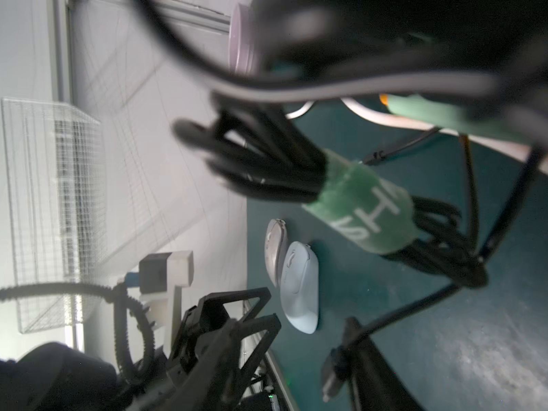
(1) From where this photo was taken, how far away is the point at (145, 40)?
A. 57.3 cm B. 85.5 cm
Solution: A
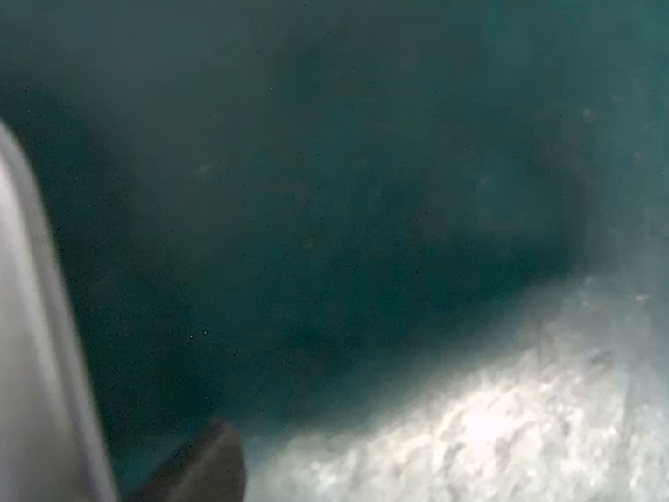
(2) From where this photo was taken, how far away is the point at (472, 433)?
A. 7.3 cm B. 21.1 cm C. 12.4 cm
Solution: C
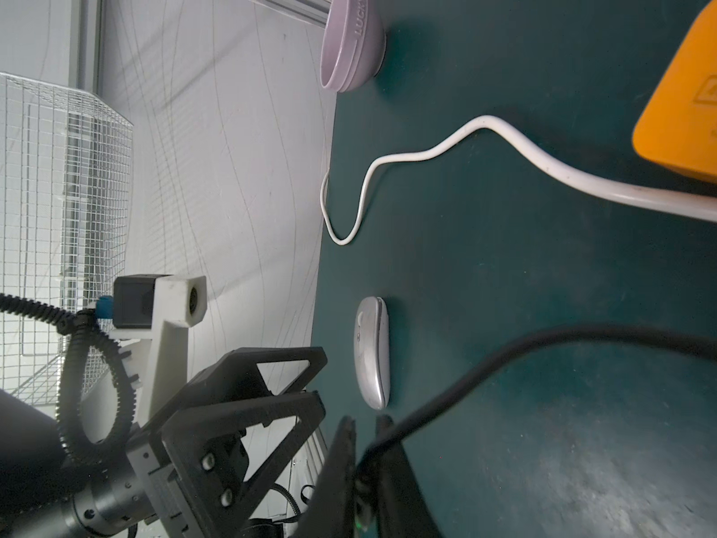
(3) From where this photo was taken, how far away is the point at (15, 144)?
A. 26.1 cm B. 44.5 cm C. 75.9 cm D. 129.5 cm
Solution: B
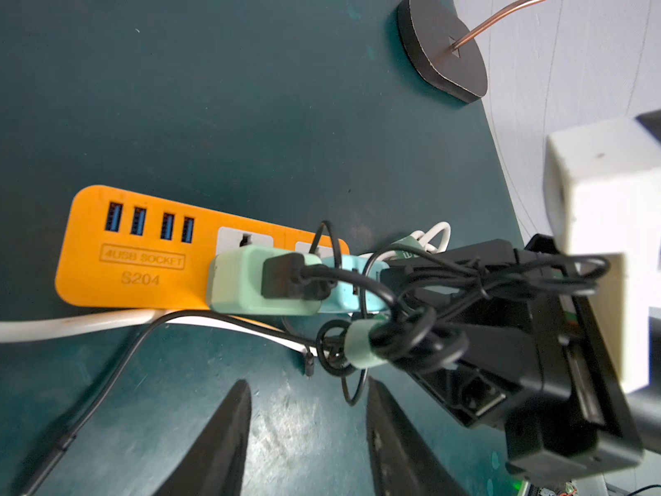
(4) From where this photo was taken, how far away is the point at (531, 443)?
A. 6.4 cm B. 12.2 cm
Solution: B
